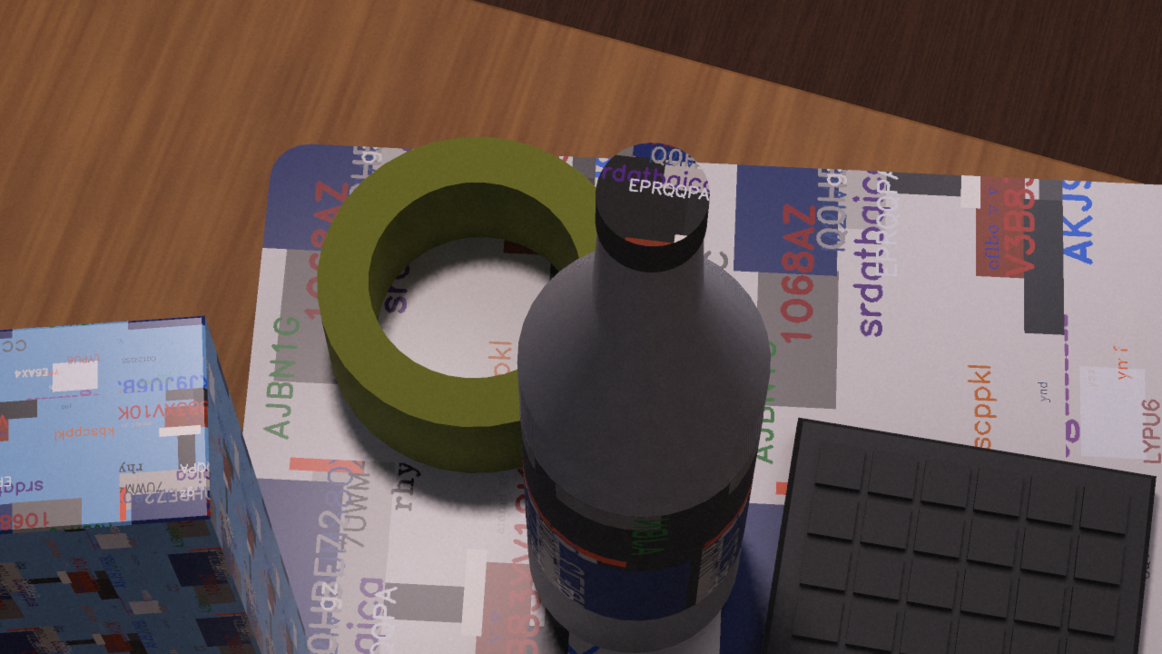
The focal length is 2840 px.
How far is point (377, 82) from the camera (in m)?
1.095
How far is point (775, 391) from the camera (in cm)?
104.5
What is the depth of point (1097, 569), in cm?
100.1
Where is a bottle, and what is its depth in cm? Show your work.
Location: (641, 415)
Edge pixels: (519, 397), (765, 397)
Span in pixels = 765 - 519 = 246 px
Actual span ≈ 7.3 cm
Distance from the camera = focal length · actual span / span in pixels = 2840 · 7.3 / 246 = 84.3 cm
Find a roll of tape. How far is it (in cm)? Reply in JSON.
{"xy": [410, 226], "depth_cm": 103.9}
